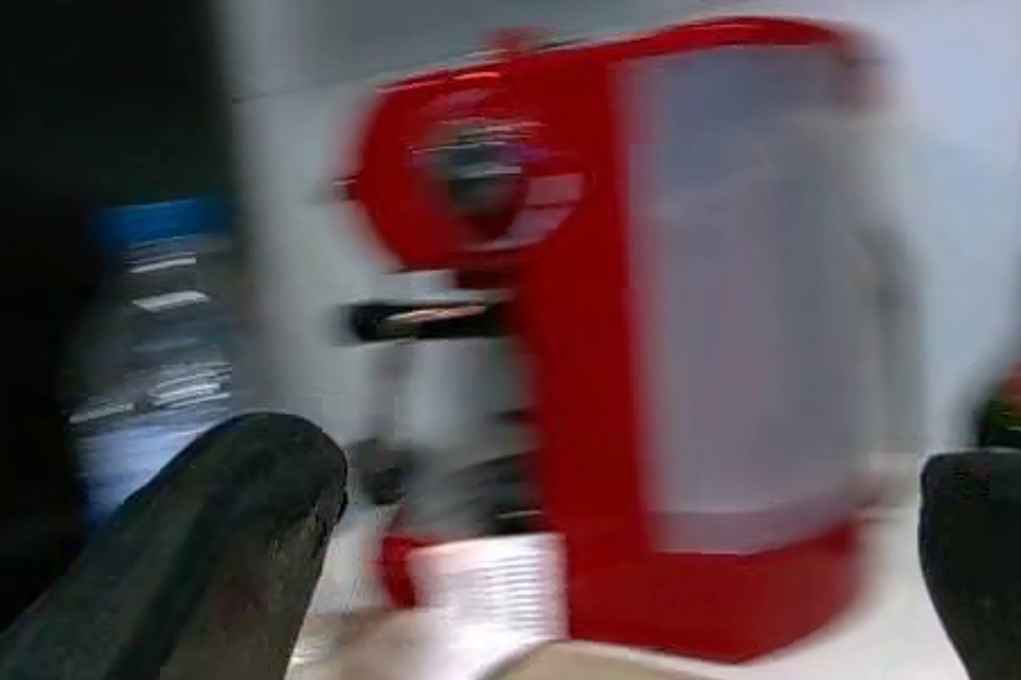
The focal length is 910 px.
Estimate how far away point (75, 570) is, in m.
0.068
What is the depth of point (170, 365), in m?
0.268
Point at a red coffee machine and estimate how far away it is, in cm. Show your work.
Location: (643, 203)
Edge pixels: (609, 43), (609, 640)
Size in pixels = 640 - 43 = 597 px
Physical size ~ 27.1 cm
Distance = focal length * physical size / size in pixels = 910 * 27.1 / 597 = 41.3 cm
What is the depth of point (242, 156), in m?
0.825
